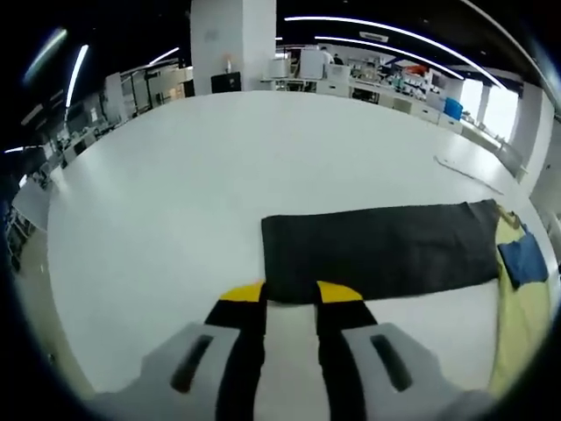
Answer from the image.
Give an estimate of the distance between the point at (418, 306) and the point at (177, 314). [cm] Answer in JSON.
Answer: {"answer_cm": 19.6}
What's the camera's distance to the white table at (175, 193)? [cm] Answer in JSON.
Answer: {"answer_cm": 21.7}
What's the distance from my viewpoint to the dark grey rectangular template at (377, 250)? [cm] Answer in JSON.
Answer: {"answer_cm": 15.5}
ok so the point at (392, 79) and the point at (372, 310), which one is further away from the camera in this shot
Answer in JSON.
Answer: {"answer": "point at (392, 79)"}
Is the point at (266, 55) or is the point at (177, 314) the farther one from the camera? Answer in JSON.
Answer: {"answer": "point at (266, 55)"}
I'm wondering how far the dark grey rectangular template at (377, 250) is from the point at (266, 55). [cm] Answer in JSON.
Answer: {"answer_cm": 335.5}
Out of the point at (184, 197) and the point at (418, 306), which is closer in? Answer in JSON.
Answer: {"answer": "point at (418, 306)"}
